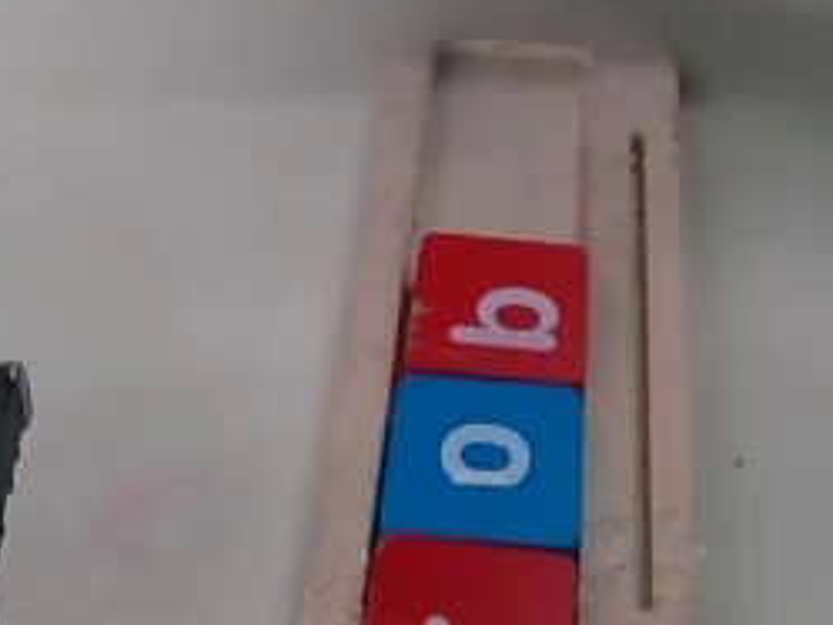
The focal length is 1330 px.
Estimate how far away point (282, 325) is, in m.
0.236
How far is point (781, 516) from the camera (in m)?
0.212
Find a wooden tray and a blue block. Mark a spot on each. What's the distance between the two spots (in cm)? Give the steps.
Wooden tray: pixel (540, 142), depth: about 26.3 cm
Blue block: pixel (496, 432), depth: about 21.3 cm
Difference in the image plane: about 5.5 cm
Depth difference = 26.3 - 21.3 = 5.0 cm
Distance = sqrt(difference in the image plane^2 + depth difference^2) = sqrt(5.5^2 + 5.0^2) = 7.4 cm
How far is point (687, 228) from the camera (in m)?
0.253
